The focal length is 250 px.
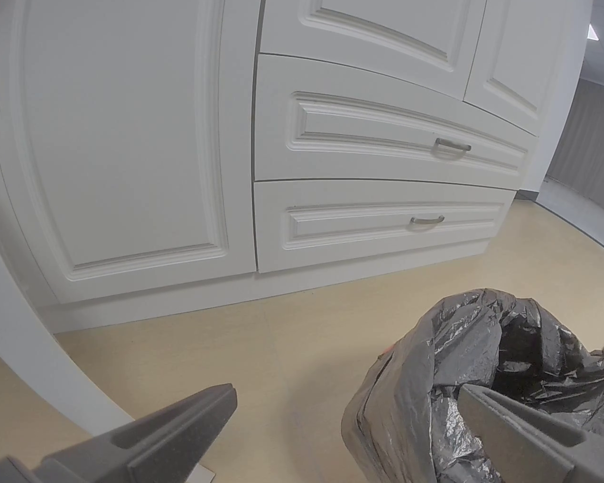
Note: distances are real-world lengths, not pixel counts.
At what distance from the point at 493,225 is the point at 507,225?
23.26 inches

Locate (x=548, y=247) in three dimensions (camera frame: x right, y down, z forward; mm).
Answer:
(1230, -3, 862)

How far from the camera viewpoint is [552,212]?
1441 mm

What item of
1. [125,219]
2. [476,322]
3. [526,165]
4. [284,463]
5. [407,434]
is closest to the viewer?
[407,434]

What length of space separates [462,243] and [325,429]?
0.66m

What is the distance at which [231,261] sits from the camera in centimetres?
44.8

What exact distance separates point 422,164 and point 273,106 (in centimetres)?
31.0

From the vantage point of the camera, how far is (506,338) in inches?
7.66

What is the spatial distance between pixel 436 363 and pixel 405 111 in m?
0.41

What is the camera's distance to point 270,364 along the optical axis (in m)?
0.40

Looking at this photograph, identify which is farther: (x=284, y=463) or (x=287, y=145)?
(x=287, y=145)

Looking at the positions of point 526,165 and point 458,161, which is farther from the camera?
point 526,165

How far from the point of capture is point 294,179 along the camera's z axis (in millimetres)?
404

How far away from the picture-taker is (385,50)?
32.0 centimetres

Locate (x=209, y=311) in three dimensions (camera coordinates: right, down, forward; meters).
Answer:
(-0.196, 0.140, 0.495)

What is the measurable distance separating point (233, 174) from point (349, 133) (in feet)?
0.64

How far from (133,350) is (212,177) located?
35.0cm

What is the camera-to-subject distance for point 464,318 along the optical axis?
166 millimetres

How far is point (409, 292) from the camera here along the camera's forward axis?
0.57m

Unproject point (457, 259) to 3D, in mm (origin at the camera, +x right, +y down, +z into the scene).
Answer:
(508, 50, 707)

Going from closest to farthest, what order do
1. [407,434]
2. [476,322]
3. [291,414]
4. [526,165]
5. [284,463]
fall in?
[407,434] < [476,322] < [284,463] < [291,414] < [526,165]

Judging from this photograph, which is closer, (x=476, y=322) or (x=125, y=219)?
(x=476, y=322)

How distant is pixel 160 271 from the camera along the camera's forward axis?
41.0 centimetres
